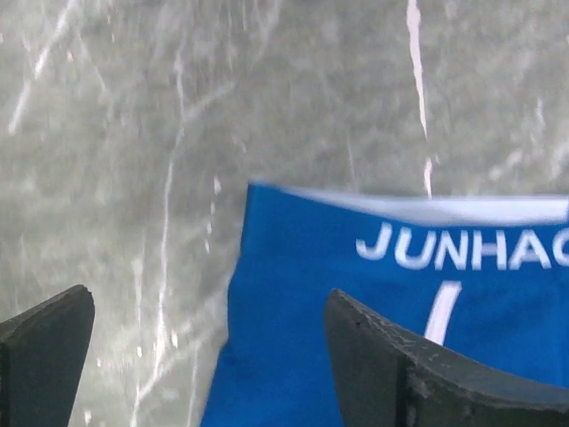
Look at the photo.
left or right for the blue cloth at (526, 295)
For alignment with the blue cloth, the direction of travel is right.
